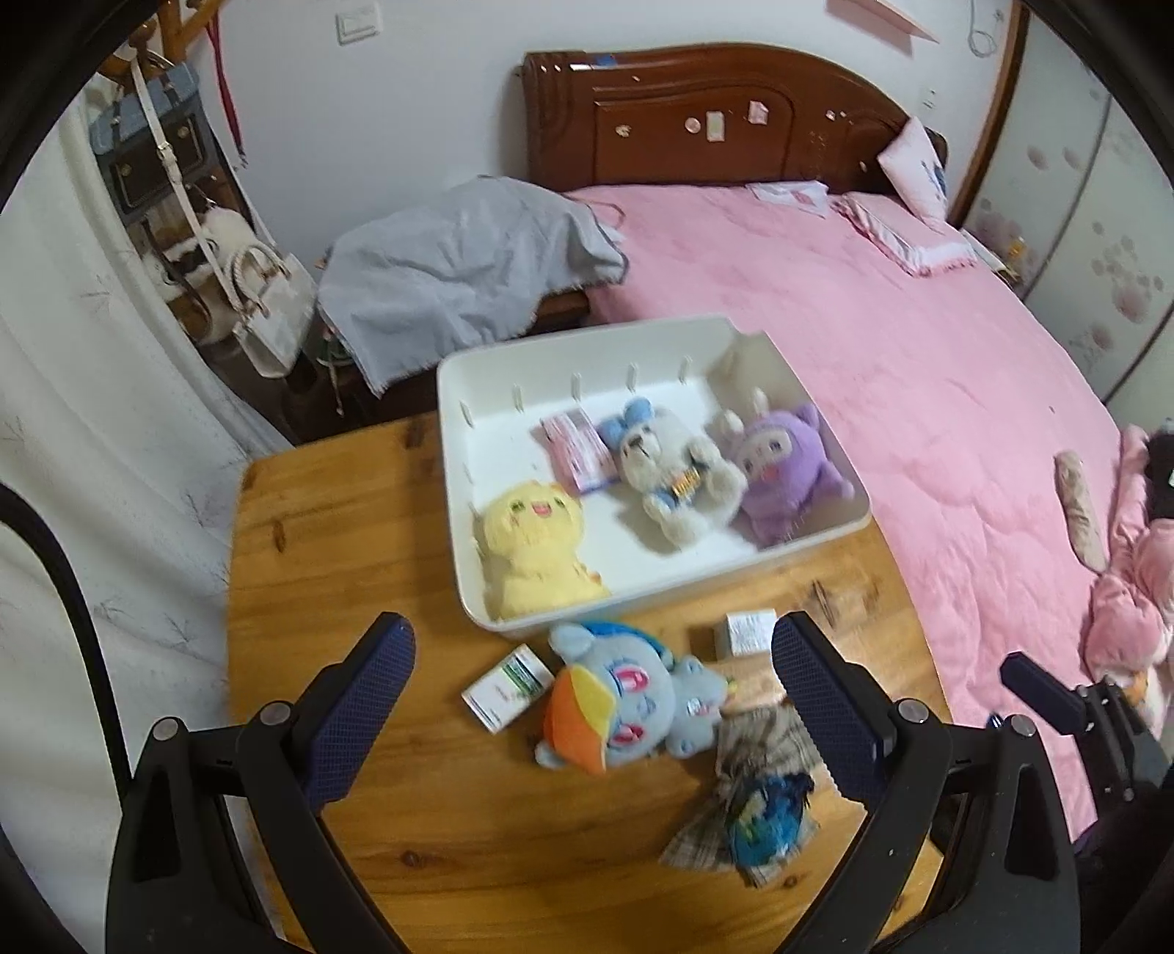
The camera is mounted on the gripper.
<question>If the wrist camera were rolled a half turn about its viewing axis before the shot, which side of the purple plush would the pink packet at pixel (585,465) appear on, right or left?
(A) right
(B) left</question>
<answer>A</answer>
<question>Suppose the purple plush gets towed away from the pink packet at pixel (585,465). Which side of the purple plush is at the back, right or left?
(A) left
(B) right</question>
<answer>A</answer>
